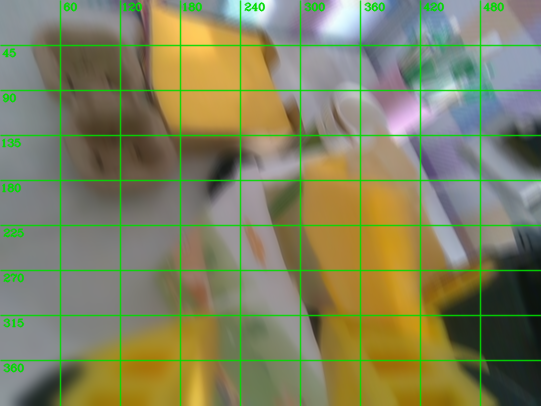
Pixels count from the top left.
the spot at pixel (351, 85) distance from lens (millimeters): 716
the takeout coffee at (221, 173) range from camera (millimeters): 424
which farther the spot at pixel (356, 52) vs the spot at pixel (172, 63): spot at pixel (356, 52)
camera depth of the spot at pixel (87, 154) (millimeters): 339
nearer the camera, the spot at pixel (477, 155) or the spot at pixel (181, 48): spot at pixel (477, 155)
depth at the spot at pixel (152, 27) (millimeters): 438
